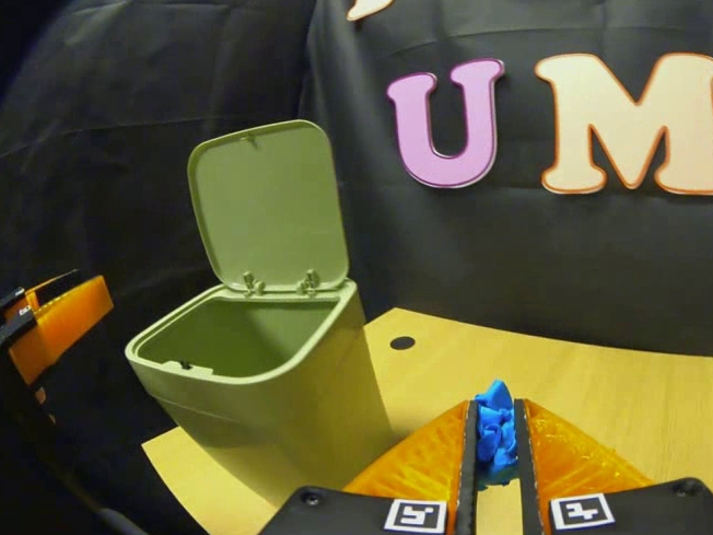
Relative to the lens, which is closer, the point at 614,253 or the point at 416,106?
the point at 614,253

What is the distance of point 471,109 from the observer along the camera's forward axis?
25.10 inches

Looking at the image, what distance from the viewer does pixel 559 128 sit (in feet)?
1.73

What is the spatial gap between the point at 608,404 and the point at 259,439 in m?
0.49

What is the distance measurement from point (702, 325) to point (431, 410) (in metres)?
0.53

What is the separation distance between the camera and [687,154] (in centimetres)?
36.9

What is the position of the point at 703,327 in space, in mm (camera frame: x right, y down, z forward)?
(606, 125, 411)

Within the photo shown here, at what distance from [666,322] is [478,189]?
18.95 inches

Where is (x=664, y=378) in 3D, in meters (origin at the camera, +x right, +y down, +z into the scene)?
(0.489, 0.215, 0.405)

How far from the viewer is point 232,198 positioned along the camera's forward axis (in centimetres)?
39.0

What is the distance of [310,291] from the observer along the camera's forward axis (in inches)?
15.06

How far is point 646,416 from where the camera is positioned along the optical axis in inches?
13.82

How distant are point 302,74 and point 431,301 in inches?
34.35

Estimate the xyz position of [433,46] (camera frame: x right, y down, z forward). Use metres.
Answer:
(0.119, -0.557, 0.653)

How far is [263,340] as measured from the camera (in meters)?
0.44

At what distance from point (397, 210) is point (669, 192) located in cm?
59.7

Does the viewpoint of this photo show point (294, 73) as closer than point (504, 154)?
No

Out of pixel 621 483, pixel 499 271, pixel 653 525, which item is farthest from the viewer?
pixel 499 271

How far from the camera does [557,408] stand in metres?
0.44

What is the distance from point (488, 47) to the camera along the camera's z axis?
1.871 feet

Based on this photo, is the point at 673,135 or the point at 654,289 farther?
the point at 654,289

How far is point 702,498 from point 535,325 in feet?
2.35

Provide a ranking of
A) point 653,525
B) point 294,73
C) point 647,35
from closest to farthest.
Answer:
point 653,525
point 647,35
point 294,73
